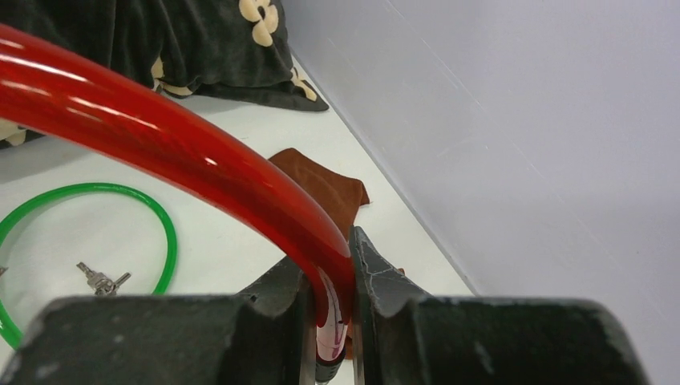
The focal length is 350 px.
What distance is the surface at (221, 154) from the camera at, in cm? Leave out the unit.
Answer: 6.7
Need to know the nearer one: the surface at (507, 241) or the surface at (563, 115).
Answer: surface at (563, 115)
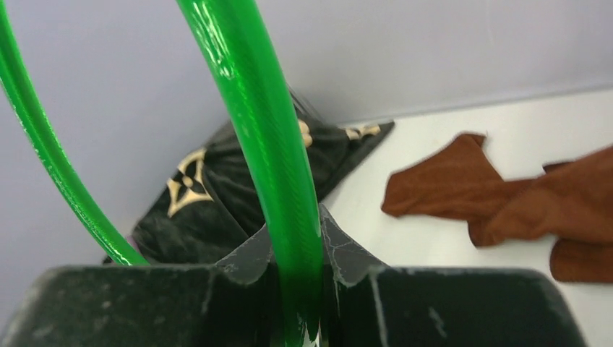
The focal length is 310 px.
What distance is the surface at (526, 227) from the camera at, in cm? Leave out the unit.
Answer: 38.0
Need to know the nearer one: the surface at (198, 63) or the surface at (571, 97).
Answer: surface at (571, 97)
